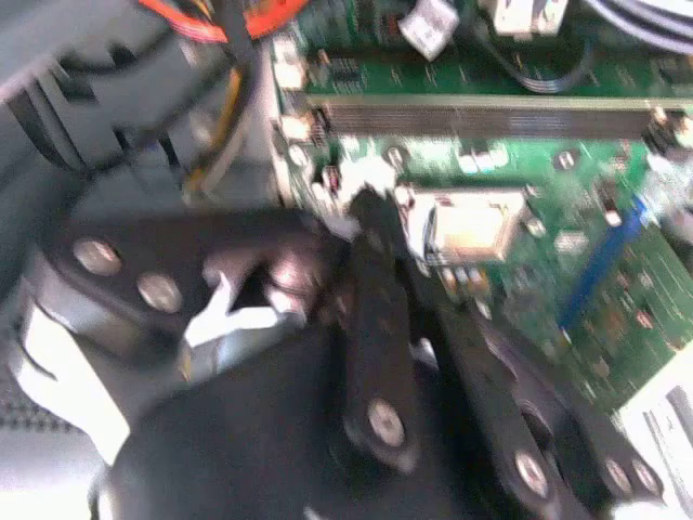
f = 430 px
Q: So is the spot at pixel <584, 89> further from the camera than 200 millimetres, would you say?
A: nope
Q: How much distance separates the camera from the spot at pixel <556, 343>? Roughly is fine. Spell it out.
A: two hundred ninety-five millimetres
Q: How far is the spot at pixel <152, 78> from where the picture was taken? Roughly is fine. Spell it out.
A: one hundred eighty-eight millimetres
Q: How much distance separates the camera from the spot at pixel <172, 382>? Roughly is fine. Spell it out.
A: seventy-five millimetres
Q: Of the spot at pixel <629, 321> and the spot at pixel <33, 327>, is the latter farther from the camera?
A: nope
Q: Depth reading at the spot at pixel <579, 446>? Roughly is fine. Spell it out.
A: eighty-seven millimetres
